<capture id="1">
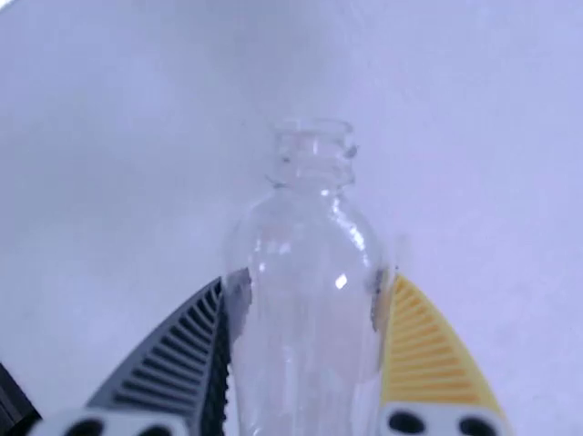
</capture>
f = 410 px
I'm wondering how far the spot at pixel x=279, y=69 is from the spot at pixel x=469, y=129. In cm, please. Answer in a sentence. The actual distance between the spot at pixel x=469, y=129 and the spot at pixel x=279, y=69 is close to 10.9 centimeters.
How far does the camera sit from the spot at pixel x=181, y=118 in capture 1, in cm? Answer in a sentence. From the lens, the spot at pixel x=181, y=118 in capture 1 is about 23.8 centimeters away.
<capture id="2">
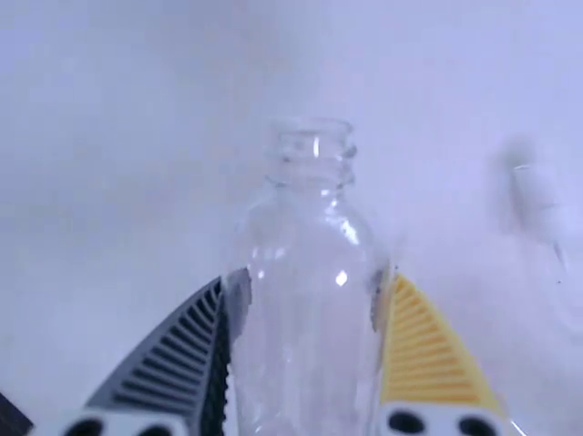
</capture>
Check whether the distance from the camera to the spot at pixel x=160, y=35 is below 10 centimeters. No
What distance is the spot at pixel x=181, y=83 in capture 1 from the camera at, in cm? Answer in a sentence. The camera is separated from the spot at pixel x=181, y=83 in capture 1 by 23.7 centimeters.
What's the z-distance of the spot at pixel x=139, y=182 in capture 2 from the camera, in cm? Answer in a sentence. From the lens, the spot at pixel x=139, y=182 in capture 2 is about 23.8 centimeters away.
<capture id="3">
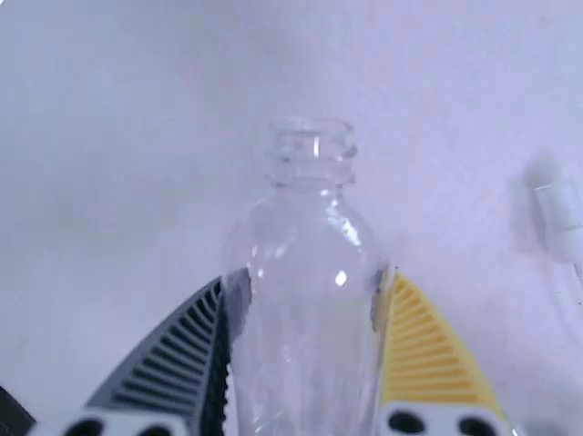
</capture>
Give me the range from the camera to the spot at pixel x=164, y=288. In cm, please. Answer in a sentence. The estimated depth of the spot at pixel x=164, y=288 from the camera is 24.7 centimeters.
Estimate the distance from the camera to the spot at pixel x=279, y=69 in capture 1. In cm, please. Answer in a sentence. From the lens, the spot at pixel x=279, y=69 in capture 1 is about 23.2 centimeters away.
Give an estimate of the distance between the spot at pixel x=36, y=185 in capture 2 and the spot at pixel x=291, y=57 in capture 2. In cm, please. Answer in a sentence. The estimated distance from the spot at pixel x=291, y=57 in capture 2 to the spot at pixel x=36, y=185 in capture 2 is 16.8 centimeters.
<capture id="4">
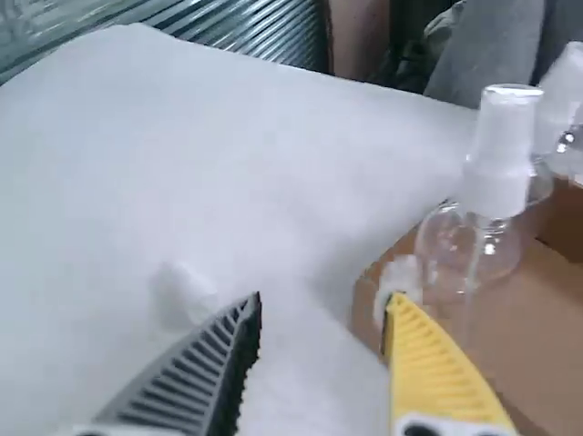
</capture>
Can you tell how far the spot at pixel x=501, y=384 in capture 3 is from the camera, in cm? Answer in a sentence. The spot at pixel x=501, y=384 in capture 3 lies at roughly 22.6 centimeters from the camera.
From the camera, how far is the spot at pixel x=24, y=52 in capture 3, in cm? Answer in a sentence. The camera is separated from the spot at pixel x=24, y=52 in capture 3 by 24.5 centimeters.
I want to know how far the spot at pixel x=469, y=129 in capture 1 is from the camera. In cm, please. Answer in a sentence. The spot at pixel x=469, y=129 in capture 1 appears at a camera distance of 22.4 centimeters.
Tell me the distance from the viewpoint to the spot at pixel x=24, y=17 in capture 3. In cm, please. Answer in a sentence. The z-distance from the camera to the spot at pixel x=24, y=17 in capture 3 is 24.4 centimeters.
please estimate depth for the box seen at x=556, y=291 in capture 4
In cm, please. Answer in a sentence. From where the picture was taken, the box seen at x=556, y=291 in capture 4 is about 24.1 centimeters away.
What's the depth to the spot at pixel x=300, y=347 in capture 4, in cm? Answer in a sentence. The spot at pixel x=300, y=347 in capture 4 appears at a camera distance of 21.5 centimeters.
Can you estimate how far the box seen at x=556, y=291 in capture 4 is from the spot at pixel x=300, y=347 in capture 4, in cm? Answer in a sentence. The distance of the spot at pixel x=300, y=347 in capture 4 from the box seen at x=556, y=291 in capture 4 is about 15.4 centimeters.
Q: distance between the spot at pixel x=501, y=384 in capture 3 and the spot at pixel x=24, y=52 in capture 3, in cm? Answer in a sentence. The spot at pixel x=24, y=52 in capture 3 lies at a distance from the spot at pixel x=501, y=384 in capture 3 of about 33.5 centimeters.
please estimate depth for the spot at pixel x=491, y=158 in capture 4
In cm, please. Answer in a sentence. Relative to the camera, the spot at pixel x=491, y=158 in capture 4 sits at a depth of 13.8 centimeters.
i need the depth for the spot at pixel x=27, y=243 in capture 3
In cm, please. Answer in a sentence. The picture puts the spot at pixel x=27, y=243 in capture 3 at a depth of 25.6 centimeters.
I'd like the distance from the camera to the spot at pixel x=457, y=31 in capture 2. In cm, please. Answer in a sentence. From where the picture was taken, the spot at pixel x=457, y=31 in capture 2 is about 21.2 centimeters away.
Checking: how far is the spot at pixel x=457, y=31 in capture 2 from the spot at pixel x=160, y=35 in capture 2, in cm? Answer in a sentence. Taking depth into account, the spot at pixel x=457, y=31 in capture 2 and the spot at pixel x=160, y=35 in capture 2 are 15.8 centimeters apart.
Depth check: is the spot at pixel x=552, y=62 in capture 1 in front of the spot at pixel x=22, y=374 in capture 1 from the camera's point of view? Yes
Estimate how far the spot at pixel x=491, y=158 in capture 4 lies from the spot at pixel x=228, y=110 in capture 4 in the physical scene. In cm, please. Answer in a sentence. The spot at pixel x=228, y=110 in capture 4 and the spot at pixel x=491, y=158 in capture 4 are 26.3 centimeters apart.
